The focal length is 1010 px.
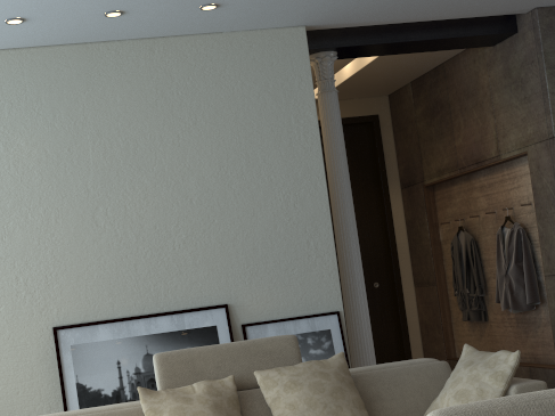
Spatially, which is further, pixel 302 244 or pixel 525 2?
pixel 525 2

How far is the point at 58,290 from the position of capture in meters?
6.55

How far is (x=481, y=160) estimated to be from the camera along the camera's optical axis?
28.6 ft

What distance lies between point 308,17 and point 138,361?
2.60 meters

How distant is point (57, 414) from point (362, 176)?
19.1ft

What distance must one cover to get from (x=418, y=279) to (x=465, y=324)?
83cm

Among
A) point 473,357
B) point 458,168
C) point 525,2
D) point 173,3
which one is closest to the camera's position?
point 473,357

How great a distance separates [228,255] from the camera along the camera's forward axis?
6875 millimetres

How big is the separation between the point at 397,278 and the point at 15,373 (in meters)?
4.86

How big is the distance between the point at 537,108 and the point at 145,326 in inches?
134

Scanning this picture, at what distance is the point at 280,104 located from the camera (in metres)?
7.09

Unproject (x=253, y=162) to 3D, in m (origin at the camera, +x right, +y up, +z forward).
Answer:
(-0.17, 0.31, 7.00)

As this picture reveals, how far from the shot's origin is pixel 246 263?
6.90 meters

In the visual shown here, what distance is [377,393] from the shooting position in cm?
534

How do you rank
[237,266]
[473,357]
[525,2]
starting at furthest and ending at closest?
1. [525,2]
2. [237,266]
3. [473,357]

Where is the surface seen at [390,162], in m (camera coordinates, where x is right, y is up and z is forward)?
(1.14, 0.46, 10.42)

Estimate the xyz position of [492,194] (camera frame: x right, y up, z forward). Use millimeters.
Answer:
(1832, 110, 8811)

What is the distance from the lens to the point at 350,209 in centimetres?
759

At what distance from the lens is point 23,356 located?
253 inches

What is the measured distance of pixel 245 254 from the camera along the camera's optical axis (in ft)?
22.7

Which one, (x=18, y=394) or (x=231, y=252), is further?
(x=231, y=252)

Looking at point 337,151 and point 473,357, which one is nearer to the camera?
point 473,357

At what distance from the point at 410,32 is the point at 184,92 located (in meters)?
1.89
